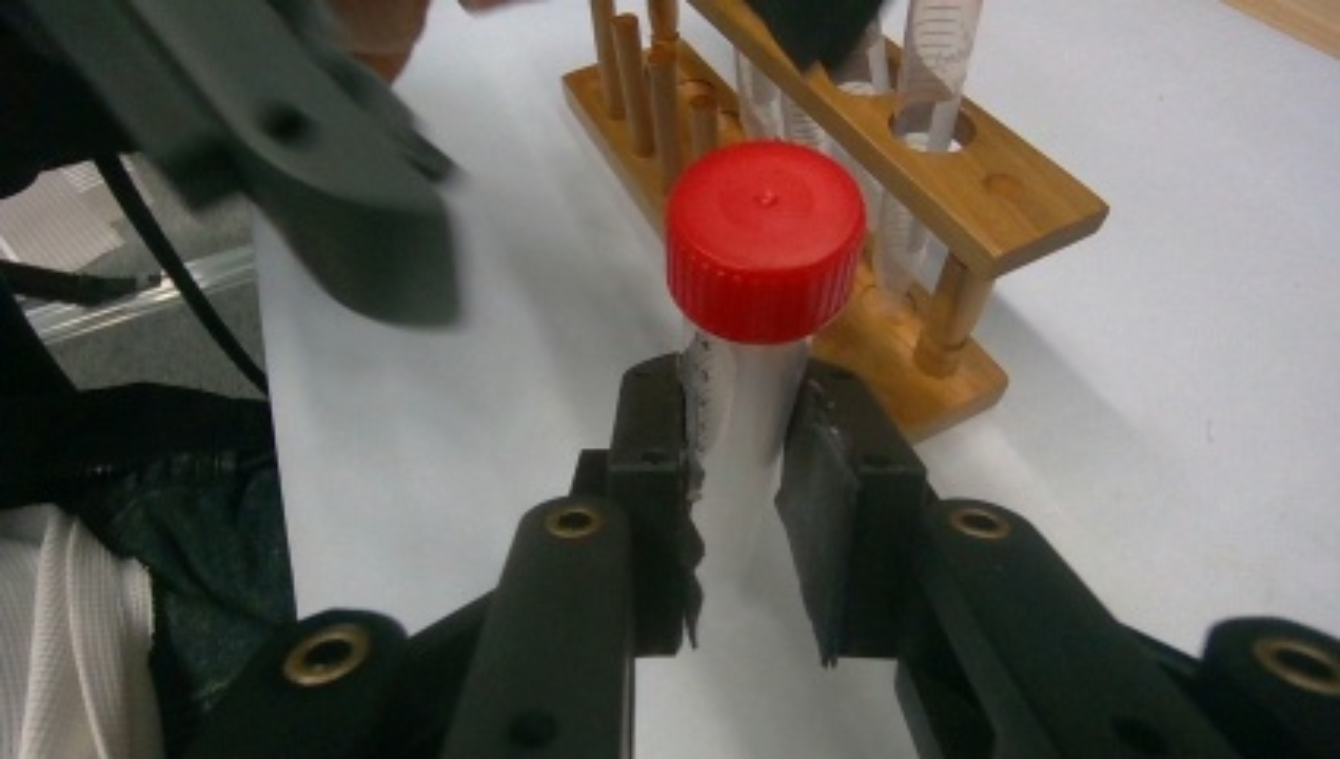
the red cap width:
0.015 m.
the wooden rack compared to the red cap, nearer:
The red cap.
